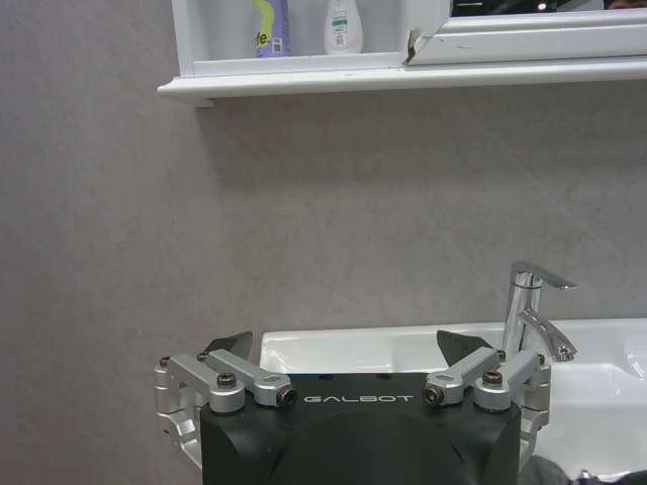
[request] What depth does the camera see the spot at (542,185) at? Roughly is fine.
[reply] Roughly 597 mm.
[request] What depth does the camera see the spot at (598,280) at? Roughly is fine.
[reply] Roughly 634 mm.
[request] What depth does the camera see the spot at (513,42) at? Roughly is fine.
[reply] Roughly 449 mm.
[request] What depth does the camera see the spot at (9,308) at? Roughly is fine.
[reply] Roughly 657 mm.
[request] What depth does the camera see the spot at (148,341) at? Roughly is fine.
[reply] Roughly 672 mm.
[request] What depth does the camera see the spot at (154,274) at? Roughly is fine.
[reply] Roughly 642 mm.
